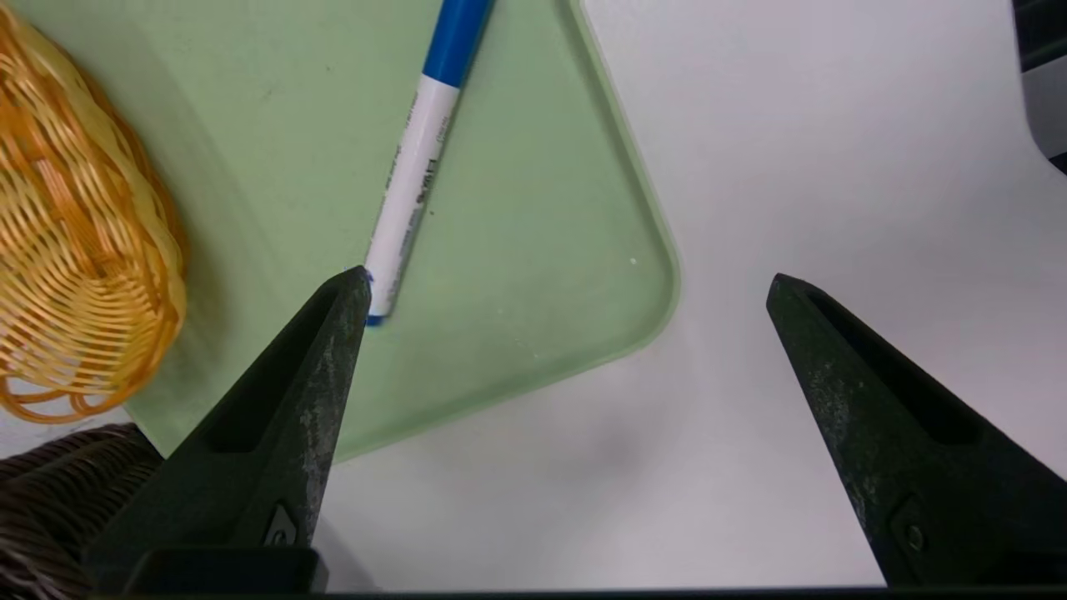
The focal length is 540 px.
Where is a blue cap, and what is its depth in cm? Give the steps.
Location: (457, 40)
Edges: (435, 30), (476, 45)
Apparent size = √((476 − 435)² + (45 − 30)²) = 44 px
Physical size ≈ 1.5 cm
Distance = focal length × physical size ÷ apparent size = 540 × 1.5 ÷ 44 = 18.4 cm
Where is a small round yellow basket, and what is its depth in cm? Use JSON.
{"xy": [75, 251], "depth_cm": 22.3}
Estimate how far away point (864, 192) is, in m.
0.213
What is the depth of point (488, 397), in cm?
25.9
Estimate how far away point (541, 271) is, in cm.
23.2
